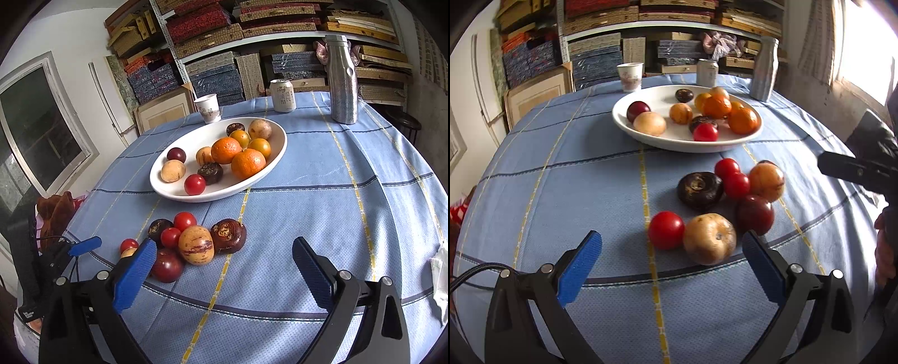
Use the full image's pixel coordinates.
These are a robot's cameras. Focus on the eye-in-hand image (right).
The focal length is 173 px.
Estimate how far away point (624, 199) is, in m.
0.178
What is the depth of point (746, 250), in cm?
10.2
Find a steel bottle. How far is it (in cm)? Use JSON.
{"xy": [764, 70], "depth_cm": 35.4}
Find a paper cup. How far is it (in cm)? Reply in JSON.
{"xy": [630, 76], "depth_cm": 38.8}
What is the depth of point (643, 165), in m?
0.214
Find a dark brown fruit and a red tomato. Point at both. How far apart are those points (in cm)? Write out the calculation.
Dark brown fruit: pixel (699, 190), depth ≈ 16.3 cm
Red tomato: pixel (666, 230), depth ≈ 12.9 cm
Difference in the image plane ≈ 4.3 cm
Depth difference = 16.3 - 12.9 = 3.4 cm
Total distance = √(difference in the image plane² + depth difference²) = √(4.3² + 3.4²) = 5.5 cm
